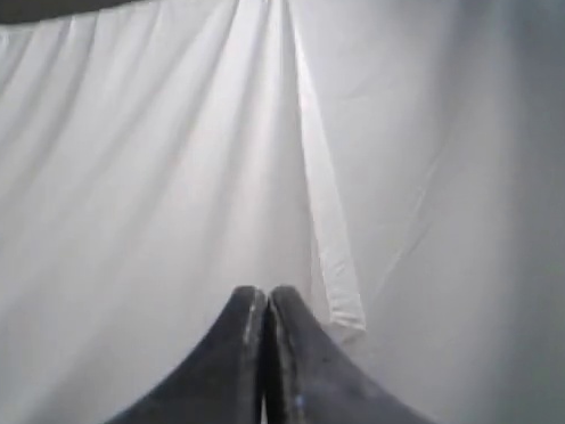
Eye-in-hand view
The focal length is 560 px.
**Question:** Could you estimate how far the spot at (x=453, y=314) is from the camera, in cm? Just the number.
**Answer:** 109.3

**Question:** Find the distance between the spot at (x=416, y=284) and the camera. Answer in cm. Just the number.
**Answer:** 110.0

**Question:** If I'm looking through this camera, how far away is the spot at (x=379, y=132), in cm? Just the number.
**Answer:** 110.7

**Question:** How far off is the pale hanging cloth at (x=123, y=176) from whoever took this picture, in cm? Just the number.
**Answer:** 115.0

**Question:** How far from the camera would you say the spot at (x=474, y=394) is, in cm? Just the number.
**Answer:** 108.4

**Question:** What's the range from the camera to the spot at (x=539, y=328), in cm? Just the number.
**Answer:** 107.8

